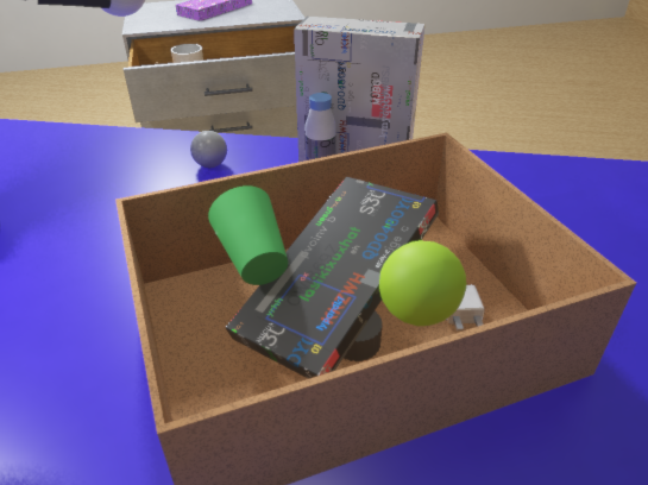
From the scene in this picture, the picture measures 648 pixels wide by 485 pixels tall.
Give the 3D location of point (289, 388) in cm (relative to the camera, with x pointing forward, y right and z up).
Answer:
(38.6, -2.4, -10.2)

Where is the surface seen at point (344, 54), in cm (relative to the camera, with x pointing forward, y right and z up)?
(74.5, 2.7, 25.2)

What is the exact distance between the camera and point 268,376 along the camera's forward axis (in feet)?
1.770

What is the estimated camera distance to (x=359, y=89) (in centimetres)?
76.9

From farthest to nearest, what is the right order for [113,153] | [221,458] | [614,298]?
[113,153], [614,298], [221,458]

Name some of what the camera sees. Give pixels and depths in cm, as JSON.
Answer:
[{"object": "ball", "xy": [208, 149], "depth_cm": 82.6}, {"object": "box", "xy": [332, 277], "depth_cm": 52.6}, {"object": "bottle", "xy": [320, 127], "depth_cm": 75.7}]

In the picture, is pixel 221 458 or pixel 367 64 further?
pixel 367 64

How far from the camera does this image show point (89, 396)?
0.523 metres

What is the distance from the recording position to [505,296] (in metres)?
0.629

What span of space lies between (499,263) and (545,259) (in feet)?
0.256

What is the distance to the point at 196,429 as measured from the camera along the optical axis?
14.54 inches

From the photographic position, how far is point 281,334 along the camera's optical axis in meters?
0.496

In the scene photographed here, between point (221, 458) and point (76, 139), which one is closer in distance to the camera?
point (221, 458)

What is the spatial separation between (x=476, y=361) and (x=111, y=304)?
1.327ft

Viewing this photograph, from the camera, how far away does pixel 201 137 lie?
0.830m

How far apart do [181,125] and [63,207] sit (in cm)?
87.1

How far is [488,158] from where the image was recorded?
0.884m

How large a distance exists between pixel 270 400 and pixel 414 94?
51.8 cm
